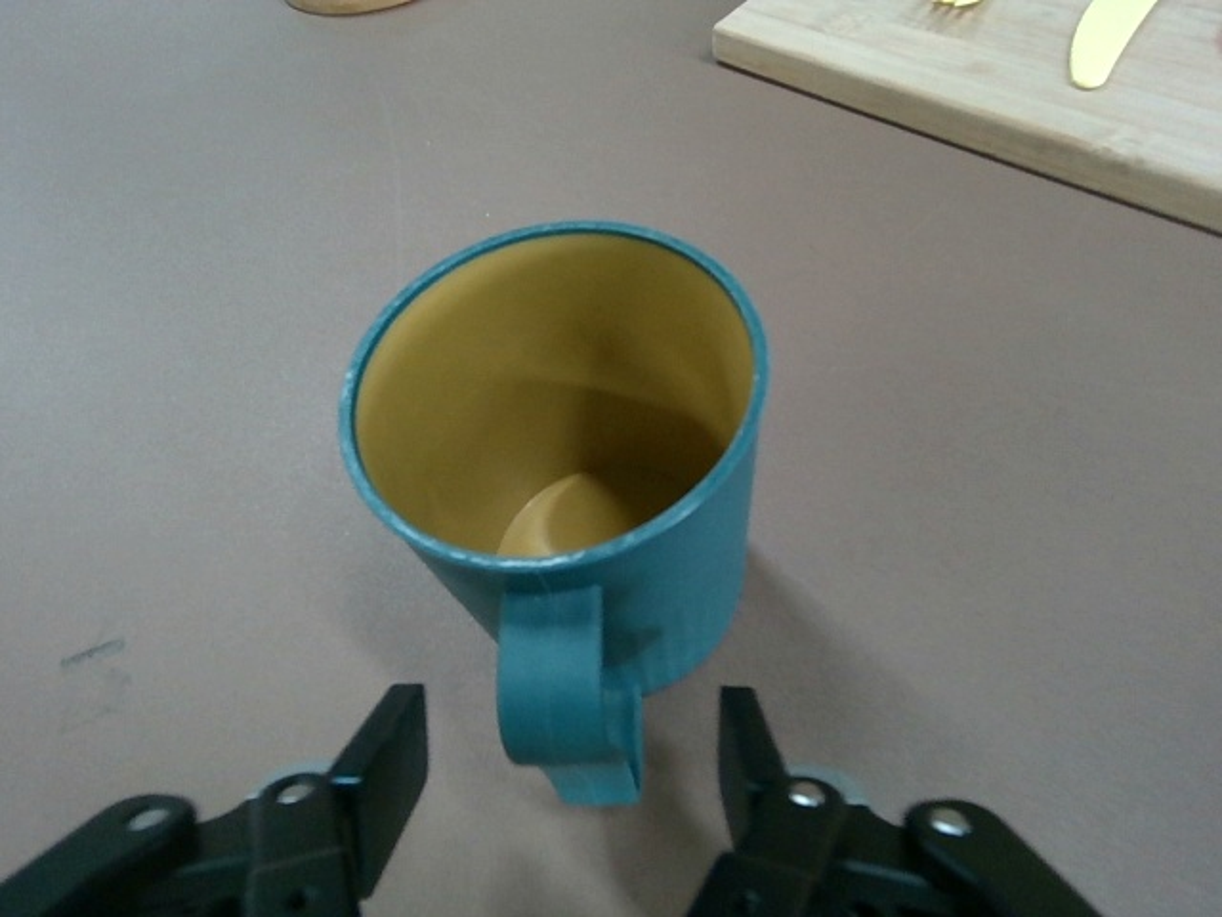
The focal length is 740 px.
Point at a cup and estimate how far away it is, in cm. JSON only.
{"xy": [554, 400], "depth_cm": 20.1}
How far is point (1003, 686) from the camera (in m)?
0.193
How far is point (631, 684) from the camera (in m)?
0.162
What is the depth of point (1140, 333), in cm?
24.7
